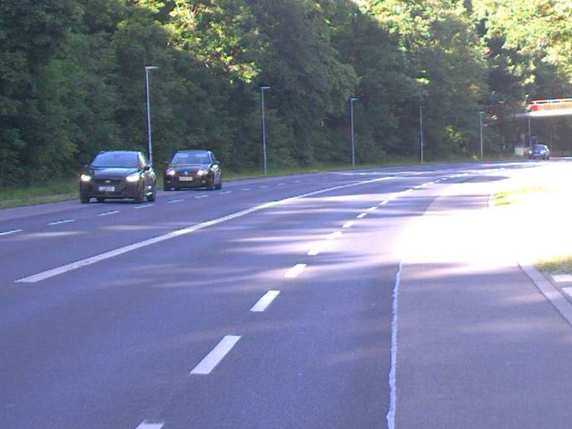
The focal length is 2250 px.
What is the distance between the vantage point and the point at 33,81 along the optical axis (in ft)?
247

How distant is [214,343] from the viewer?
17.5 metres

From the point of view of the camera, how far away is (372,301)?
22459mm

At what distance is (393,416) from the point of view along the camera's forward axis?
12.8 m

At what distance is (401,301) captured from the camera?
22370 mm

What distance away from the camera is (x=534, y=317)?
2055cm

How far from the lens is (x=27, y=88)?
7685 cm

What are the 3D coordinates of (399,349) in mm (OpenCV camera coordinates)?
(856, 1016, 16941)

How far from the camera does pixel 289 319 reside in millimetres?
19952

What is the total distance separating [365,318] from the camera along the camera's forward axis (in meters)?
20.0
